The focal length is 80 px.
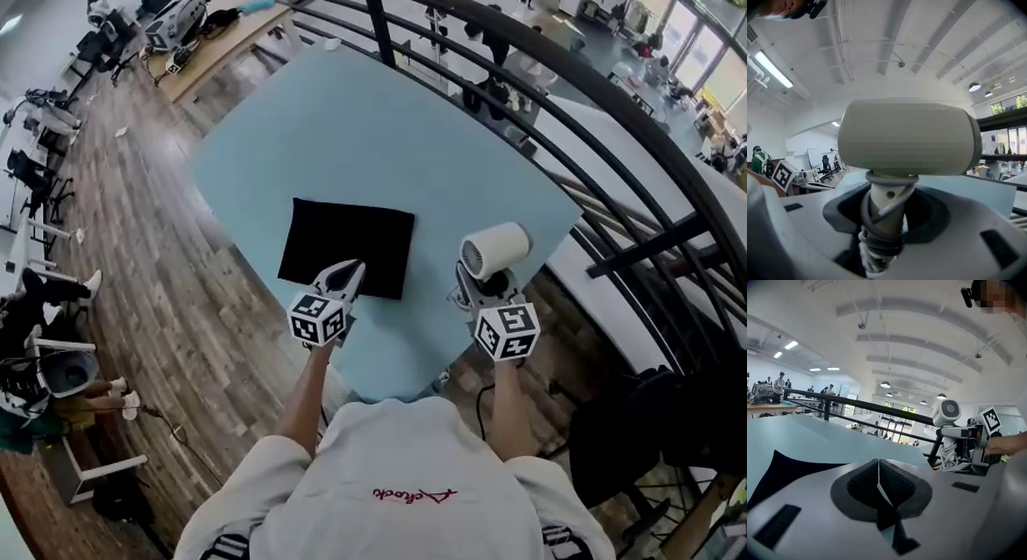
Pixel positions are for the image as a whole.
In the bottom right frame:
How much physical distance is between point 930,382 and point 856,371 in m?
4.782

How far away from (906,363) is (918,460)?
4.959 metres

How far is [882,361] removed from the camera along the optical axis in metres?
4.213

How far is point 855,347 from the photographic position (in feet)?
9.429

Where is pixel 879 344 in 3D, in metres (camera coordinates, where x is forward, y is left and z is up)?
(2.974, 0.256, 3.445)

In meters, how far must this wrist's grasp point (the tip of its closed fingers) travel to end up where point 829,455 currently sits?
0.336

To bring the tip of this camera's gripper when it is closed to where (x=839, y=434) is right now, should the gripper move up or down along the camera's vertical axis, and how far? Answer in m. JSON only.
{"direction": "down", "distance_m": 0.058}

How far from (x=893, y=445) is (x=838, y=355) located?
11.397ft

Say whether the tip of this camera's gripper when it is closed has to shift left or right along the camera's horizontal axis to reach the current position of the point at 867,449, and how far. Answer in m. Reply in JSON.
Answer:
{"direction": "left", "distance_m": 0.109}

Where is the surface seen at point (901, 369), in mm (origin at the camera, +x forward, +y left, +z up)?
(4568, -937, 3115)

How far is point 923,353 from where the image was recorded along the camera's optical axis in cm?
306.4

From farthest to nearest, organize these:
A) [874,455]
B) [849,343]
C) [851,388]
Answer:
[851,388] → [849,343] → [874,455]

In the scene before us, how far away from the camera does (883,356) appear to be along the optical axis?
3811 mm

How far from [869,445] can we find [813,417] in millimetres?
695

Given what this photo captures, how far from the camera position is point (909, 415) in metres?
0.851

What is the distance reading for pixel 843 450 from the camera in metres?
0.380

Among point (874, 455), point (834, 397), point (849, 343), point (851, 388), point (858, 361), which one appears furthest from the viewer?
point (851, 388)

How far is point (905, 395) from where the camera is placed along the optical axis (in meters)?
6.381

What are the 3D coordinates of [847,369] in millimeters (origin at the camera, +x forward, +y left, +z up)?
(3042, 1708, 2223)

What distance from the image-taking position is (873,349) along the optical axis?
3323 mm

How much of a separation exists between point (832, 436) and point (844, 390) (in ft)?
18.913

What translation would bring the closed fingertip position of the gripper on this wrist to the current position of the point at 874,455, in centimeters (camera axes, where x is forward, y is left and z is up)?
(31.6, 6.4, -14.3)

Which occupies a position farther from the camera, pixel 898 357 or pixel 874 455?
pixel 898 357

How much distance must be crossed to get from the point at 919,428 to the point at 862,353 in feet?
23.193

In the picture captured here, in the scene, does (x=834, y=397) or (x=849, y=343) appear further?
(x=849, y=343)

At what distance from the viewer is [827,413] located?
0.936 metres

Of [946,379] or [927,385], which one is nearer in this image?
[946,379]
